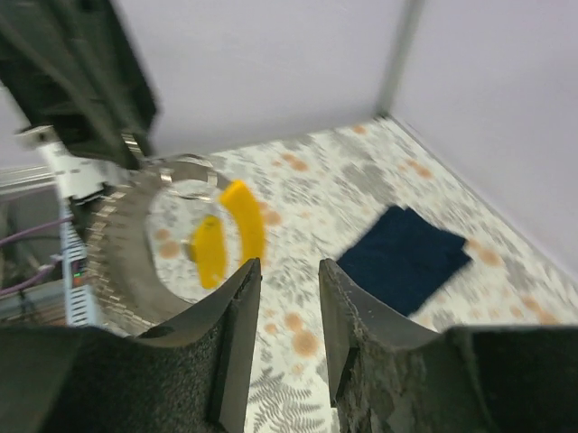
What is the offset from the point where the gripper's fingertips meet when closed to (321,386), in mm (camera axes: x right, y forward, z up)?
(43, 347, -216)

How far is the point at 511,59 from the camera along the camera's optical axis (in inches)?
26.79

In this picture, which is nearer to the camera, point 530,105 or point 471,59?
point 530,105

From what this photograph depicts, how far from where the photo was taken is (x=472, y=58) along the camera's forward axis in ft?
2.471

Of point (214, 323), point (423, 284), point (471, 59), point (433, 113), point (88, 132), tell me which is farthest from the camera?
point (433, 113)

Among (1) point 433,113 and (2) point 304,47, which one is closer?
(2) point 304,47

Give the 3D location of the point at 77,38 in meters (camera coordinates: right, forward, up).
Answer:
(-0.098, 0.159, 0.083)

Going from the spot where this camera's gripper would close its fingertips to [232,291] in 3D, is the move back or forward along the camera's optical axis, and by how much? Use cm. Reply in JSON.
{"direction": "back", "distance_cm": 4.6}

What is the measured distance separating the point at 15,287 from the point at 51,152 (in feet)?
0.767

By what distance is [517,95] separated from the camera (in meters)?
0.687

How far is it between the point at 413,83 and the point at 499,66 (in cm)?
25.3

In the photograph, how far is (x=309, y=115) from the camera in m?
0.965

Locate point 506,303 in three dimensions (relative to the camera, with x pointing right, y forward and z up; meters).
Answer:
(0.378, 0.618, -0.147)

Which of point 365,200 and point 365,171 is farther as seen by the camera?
point 365,171

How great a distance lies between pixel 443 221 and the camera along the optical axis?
2.442 feet

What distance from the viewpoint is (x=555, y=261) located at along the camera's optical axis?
69.3 centimetres

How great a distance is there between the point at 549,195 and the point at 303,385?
0.592 metres

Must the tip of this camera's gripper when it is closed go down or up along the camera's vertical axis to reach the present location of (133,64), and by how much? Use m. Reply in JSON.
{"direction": "up", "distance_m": 0.107}

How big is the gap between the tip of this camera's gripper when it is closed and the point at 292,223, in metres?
0.552

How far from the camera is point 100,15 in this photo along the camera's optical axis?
0.547 ft

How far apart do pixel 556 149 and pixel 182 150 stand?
0.795m

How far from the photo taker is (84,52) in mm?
158

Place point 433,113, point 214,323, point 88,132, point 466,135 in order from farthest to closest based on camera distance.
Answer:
point 433,113, point 466,135, point 88,132, point 214,323

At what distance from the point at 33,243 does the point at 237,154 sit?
0.440 meters

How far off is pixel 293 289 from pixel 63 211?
0.467 meters

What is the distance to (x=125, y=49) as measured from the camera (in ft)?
0.638

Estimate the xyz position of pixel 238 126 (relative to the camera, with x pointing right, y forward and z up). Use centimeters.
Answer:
(-13.5, 89.5, 23.8)
